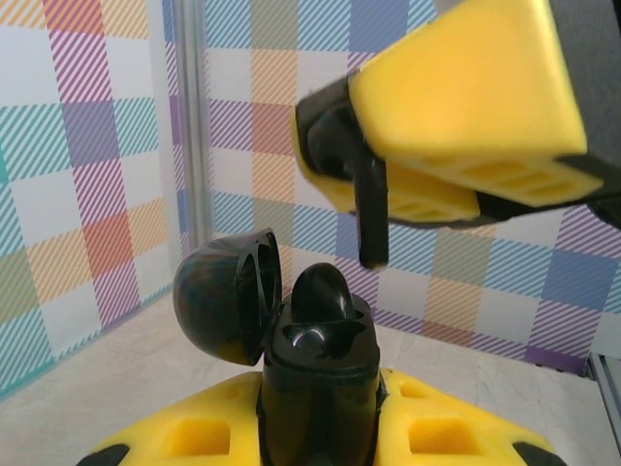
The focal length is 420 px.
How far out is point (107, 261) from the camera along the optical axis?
68.6 cm

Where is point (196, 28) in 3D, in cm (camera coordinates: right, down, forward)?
(-19.9, -35.7, 73.8)

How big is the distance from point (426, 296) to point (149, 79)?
1.975ft

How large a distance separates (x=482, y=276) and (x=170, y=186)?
0.583 meters

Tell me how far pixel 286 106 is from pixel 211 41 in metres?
0.181

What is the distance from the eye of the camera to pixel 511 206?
13.0 centimetres

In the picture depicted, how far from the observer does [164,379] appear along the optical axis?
56.6 cm

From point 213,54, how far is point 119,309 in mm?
479

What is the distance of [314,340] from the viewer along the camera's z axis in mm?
73

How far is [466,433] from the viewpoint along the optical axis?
62mm

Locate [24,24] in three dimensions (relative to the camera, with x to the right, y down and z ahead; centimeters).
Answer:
(-34.4, -25.1, 51.0)

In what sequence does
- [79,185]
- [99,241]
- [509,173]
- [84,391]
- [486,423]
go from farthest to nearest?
[99,241] > [79,185] > [84,391] > [509,173] > [486,423]

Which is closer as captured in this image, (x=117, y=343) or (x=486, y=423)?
(x=486, y=423)

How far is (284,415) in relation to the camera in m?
0.064

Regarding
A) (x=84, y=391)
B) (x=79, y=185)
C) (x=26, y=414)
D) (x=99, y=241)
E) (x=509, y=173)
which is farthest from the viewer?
(x=99, y=241)

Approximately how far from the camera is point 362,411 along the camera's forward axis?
2.52 inches

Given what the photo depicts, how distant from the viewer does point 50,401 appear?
0.522 m

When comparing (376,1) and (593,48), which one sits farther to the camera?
(376,1)

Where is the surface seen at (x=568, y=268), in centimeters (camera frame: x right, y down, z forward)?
(39.5, 5.4, 63.3)

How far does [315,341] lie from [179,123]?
0.792m

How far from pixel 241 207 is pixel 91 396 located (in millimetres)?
429

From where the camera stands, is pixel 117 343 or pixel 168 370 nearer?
pixel 168 370

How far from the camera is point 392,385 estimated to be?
76mm
